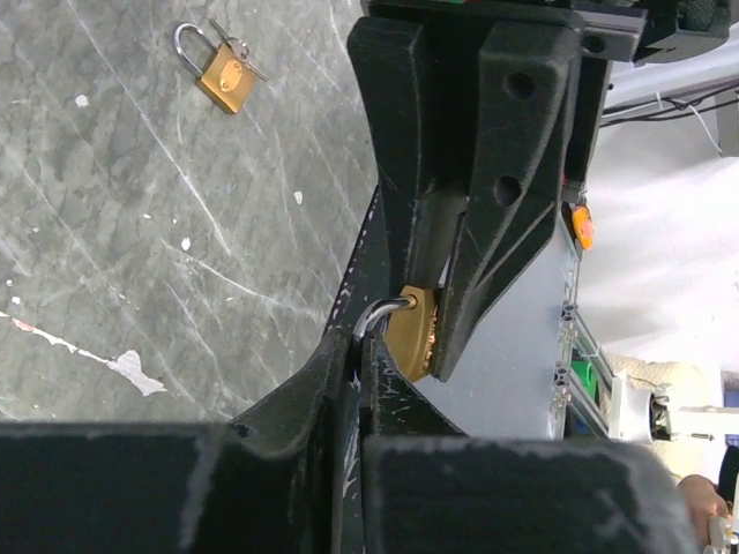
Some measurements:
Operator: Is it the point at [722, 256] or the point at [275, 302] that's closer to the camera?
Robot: the point at [275, 302]
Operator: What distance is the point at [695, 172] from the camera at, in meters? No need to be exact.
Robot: roughly 1.09 m
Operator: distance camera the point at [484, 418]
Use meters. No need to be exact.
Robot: roughly 0.60 m
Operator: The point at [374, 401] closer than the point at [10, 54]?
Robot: yes
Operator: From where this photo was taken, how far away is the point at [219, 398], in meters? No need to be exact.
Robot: roughly 0.32 m
